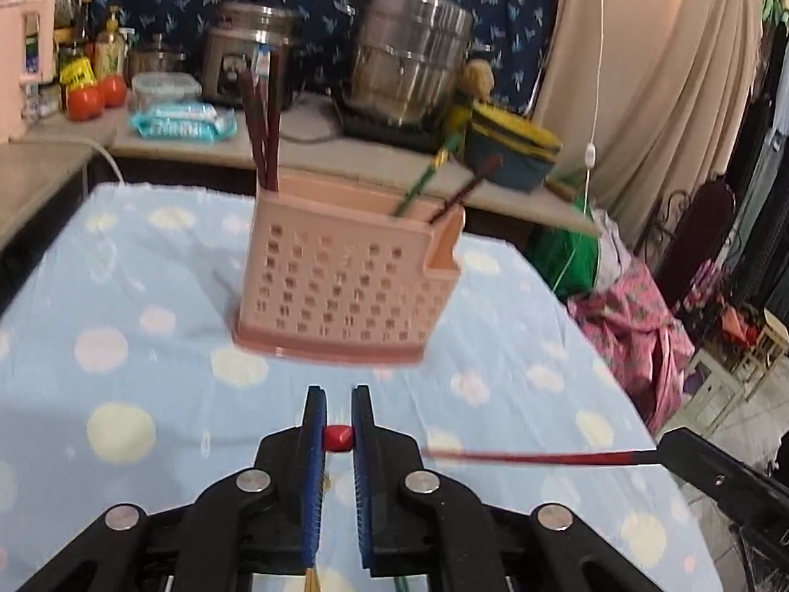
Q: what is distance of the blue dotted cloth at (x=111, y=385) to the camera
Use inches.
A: about 11.7 in
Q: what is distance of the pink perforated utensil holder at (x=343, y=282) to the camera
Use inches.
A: about 13.5 in
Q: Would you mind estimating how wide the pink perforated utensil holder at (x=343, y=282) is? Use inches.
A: about 7.0 in
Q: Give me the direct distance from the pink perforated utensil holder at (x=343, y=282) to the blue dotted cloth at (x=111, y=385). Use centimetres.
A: about 20.5 cm
